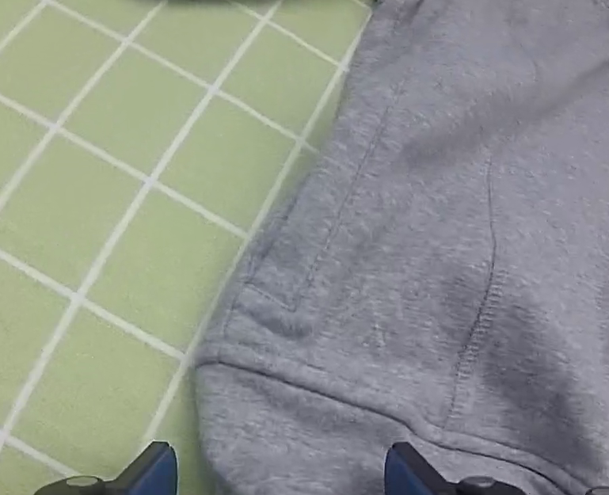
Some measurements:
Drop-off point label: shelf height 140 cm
**Estimate the distance from the camera to the point at column 504, row 183.**
Looks like 241 mm.

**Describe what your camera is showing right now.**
A grey fabric garment with visible seams lies on a green surface with white grid lines, with the dark tips of a gripper at the bottom edge.

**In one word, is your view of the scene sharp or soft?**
Soft

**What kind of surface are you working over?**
A green checked surface with white lines

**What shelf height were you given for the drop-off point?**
The shelf height given for the drop-off point is 140 cm.

**the depth at the spot at pixel column 118, row 34?**
206 mm, roughly.

